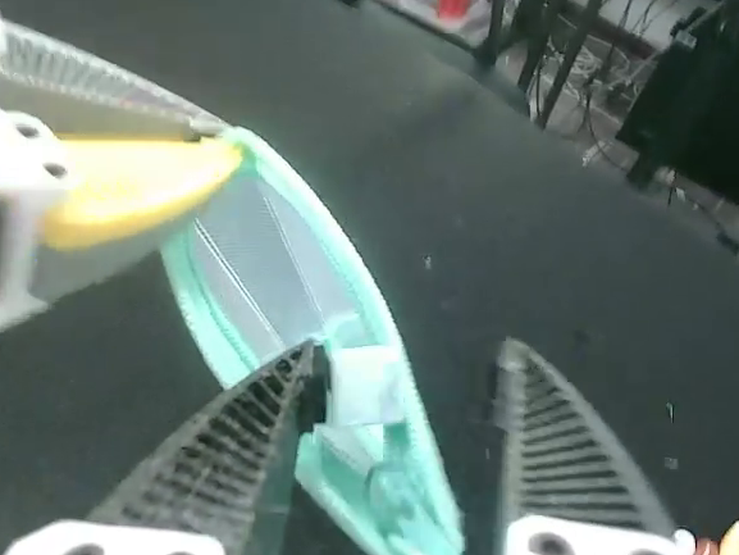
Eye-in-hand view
Prompt: Tell me the distance from the camera to the surface at (24, 404). I need it in m.
Response: Depth: 0.330m.

Prompt: Between the surface at (41, 365) and the surface at (454, 169), which is at greater depth?
Response: That would be the surface at (454, 169).

Prompt: What's the distance from my viewpoint to the surface at (452, 312)? I need it in m.
Response: 0.406m, roughly.

Prompt: Depth of the surface at (277, 122) from the viewer? I need it in m.
Response: The camera is 0.505m from the surface at (277, 122).

Prompt: Check: the surface at (51, 371) nearer than 0.74m to camera?
Response: yes

Prompt: The surface at (277, 122) is how far from the surface at (454, 169)? I need it in m.
Response: Around 0.158m.

Prompt: Depth to the surface at (398, 110), please. I need it in m.
Response: 0.532m from the camera.

